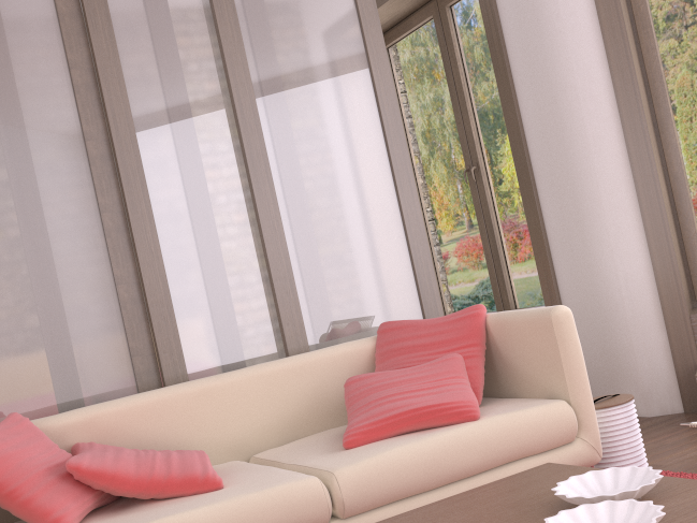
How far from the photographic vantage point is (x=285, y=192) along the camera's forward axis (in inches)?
163

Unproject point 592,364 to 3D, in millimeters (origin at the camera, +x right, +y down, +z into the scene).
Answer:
(1329, 563, 5194)

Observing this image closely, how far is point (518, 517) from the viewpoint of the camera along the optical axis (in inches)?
85.4

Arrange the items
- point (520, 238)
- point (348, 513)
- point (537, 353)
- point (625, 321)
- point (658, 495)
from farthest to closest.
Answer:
point (520, 238)
point (625, 321)
point (537, 353)
point (348, 513)
point (658, 495)

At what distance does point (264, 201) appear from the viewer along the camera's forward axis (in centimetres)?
409

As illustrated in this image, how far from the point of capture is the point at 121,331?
3863mm

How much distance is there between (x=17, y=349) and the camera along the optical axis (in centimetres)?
368

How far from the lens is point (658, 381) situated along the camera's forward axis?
15.9 feet

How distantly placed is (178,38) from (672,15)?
104 inches

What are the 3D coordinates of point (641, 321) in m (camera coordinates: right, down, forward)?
(1.50, 0.31, 4.86)

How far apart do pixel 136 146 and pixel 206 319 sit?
0.77 metres

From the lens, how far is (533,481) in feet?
8.10

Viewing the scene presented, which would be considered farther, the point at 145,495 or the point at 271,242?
the point at 271,242

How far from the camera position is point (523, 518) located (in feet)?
7.07

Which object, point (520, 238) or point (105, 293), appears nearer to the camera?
point (105, 293)

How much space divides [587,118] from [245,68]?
6.07 feet

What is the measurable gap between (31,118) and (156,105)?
1.65 feet

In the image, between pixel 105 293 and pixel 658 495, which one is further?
pixel 105 293

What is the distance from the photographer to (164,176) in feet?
13.0

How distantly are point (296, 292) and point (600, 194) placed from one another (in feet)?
5.84

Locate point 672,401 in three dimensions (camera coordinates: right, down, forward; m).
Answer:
(1.64, 0.71, 4.83)

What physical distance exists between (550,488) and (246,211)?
214 centimetres

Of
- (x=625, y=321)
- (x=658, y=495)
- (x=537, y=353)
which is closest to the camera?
(x=658, y=495)
